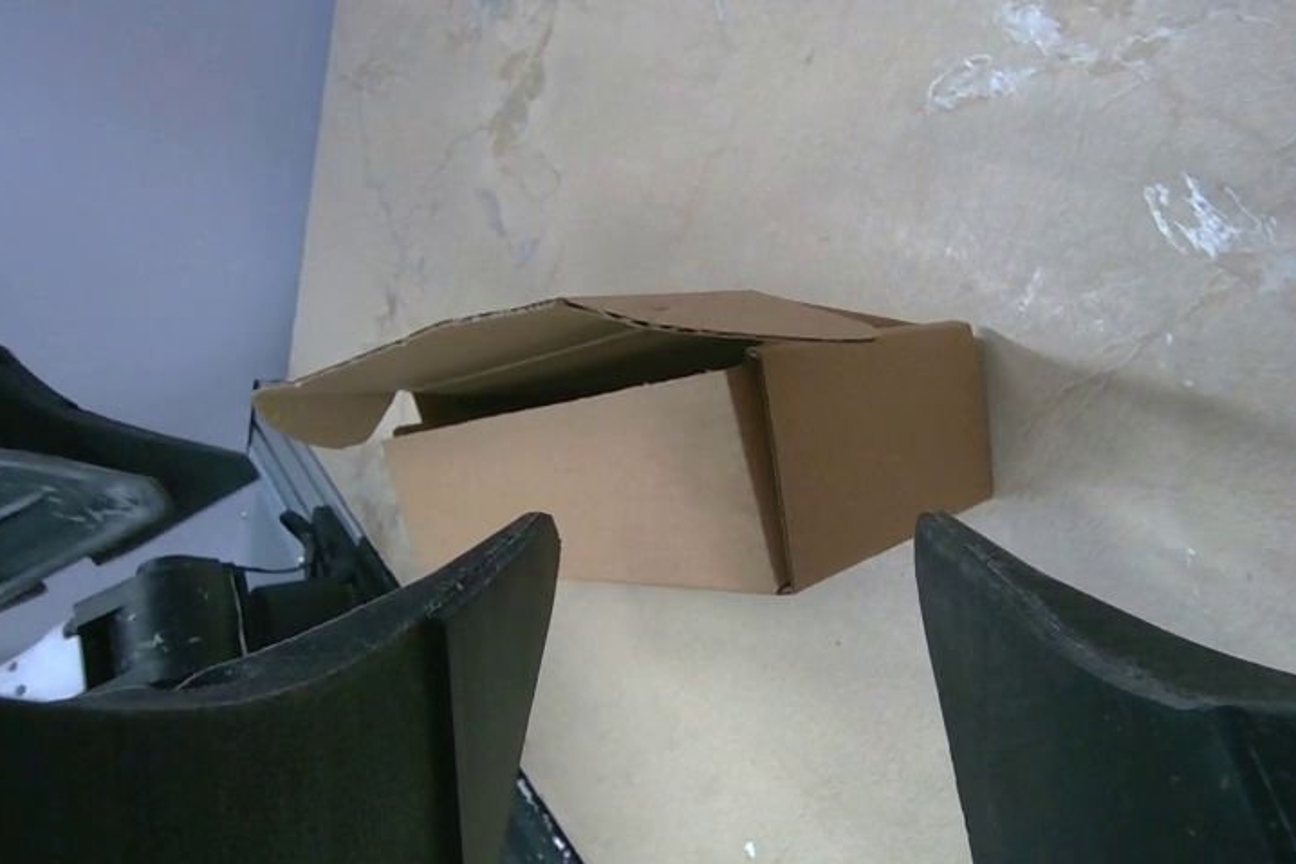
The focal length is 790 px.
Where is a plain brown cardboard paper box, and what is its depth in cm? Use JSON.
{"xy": [735, 432], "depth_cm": 16.2}
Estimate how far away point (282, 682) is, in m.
0.069
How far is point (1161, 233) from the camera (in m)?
0.192
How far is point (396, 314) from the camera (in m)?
0.507
